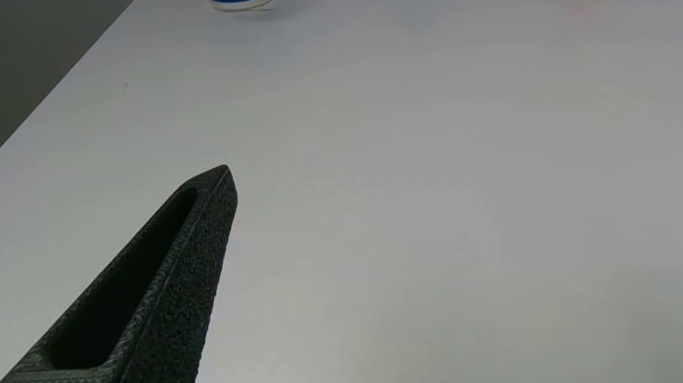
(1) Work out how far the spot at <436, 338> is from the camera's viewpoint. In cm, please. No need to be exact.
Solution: Approx. 25 cm.
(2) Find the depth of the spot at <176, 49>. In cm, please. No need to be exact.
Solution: Approx. 50 cm.
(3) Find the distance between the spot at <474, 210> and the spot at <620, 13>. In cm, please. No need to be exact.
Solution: Approx. 26 cm.
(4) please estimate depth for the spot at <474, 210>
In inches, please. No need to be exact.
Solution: Approx. 12 in.
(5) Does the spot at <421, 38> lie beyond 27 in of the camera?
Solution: No.
